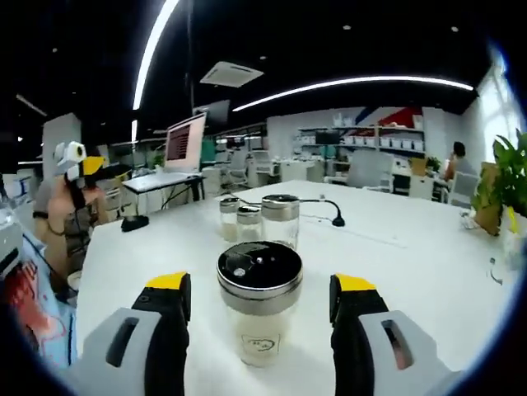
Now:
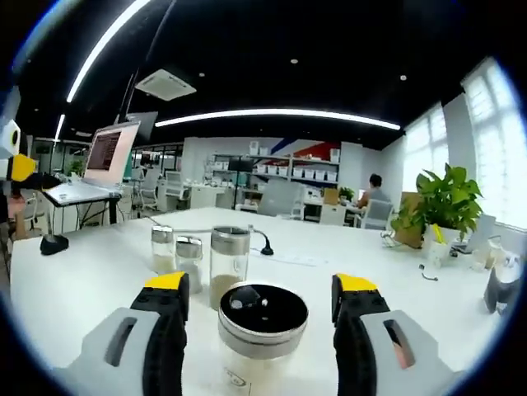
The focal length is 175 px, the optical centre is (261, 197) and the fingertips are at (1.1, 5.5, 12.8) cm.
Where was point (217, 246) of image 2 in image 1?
[267, 213]
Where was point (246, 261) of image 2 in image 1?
[297, 227]
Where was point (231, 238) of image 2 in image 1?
[279, 205]
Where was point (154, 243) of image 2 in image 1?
[222, 214]
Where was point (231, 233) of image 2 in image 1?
[279, 201]
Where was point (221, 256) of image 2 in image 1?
[271, 222]
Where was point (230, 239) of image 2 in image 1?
[278, 206]
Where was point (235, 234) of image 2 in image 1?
[282, 201]
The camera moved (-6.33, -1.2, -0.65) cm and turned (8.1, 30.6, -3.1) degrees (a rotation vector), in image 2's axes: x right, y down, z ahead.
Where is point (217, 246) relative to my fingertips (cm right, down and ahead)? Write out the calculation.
In image 1: (267, 213)
Lens distortion: small
Corrected for the turn = (267, 213) rotated by (-8.1, -30.6, 3.1) degrees = (162, 241)
Parallax in x = 162 − 217 = -55 px
Pixels from centre = 162 − 261 = -99 px
Depth = (focal length × move right − pixels from centre × move ahead) ÷ parallax = (175 × (-6.33) − (-99) × (-0.65)) ÷ (-55) = (-1107.75 − 64.35) ÷ (-55) = -1172.1 ÷ (-55) = 21.3 cm
Right of the camera ≈ -5.6 cm
Down from the camera ≈ 6.3 cm
From the fingertips = (right, down, depth) − fingertips = (-5.6, 6.3, 21.3) − (1.1, 5.5, 12.8) = (-6.7, 0.8, 8.5) cm
Would the fingertips close on that exact spot? no
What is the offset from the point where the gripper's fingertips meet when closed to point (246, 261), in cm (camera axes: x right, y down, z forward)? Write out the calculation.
In image 1: (297, 227)
Lens distortion: small
Corrected for the turn = (297, 227) rotated by (-8.1, -30.6, 3.1) degrees = (198, 255)
Parallax in x = 198 − 246 = -48 px
Pixels from centre = 198 − 261 = -63 px
Depth = (focal length × move right − pixels from centre × move ahead) ÷ parallax = (175 × (-6.33) − (-63) × (-0.65)) ÷ (-48) = (-1107.75 − 40.95) ÷ (-48) = -1148.7 ÷ (-48) = 23.9 cm
Right of the camera ≈ -2.2 cm
Down from the camera ≈ 9.2 cm
From the fingertips = (right, down, depth) − fingertips = (-2.2, 9.2, 23.9) − (1.1, 5.5, 12.8) = (-3.3, 3.7, 11.1) cm
Would the fingertips close on that exact spot? no
